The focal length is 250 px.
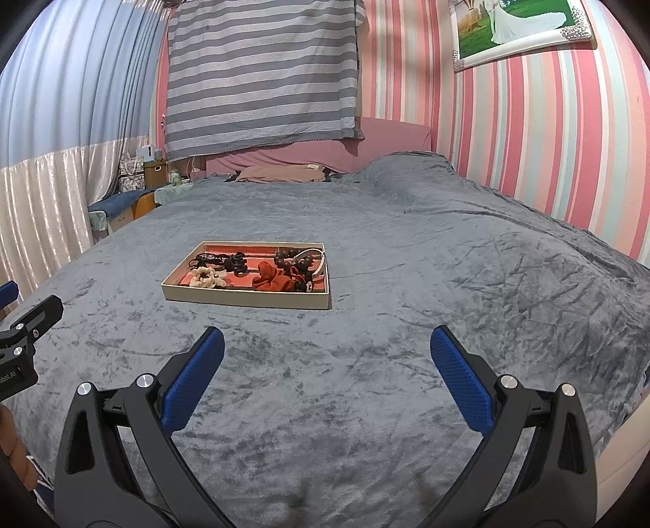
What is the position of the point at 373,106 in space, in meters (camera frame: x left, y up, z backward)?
(-0.432, 1.359, -1.927)

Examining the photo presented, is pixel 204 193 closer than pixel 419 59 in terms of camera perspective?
Yes

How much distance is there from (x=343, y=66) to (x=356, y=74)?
0.130 meters

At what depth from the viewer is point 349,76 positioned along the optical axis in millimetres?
1622

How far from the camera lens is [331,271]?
58.6cm

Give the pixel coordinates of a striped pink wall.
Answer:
(549, 142)

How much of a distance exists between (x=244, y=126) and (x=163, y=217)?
1.275 m

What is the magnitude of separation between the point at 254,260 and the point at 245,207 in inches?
21.75

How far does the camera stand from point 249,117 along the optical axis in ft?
5.868

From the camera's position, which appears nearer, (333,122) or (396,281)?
(396,281)

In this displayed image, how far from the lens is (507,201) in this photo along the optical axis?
959 millimetres

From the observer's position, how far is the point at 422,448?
0.206 metres

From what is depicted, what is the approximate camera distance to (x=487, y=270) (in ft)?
1.610

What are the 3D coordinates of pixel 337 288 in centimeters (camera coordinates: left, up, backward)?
(-2.7, -6.1, -52.0)

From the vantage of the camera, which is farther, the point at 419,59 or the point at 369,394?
the point at 419,59

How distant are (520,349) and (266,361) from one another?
42.3cm

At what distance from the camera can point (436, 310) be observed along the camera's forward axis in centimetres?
43.8

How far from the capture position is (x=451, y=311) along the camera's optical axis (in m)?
0.429
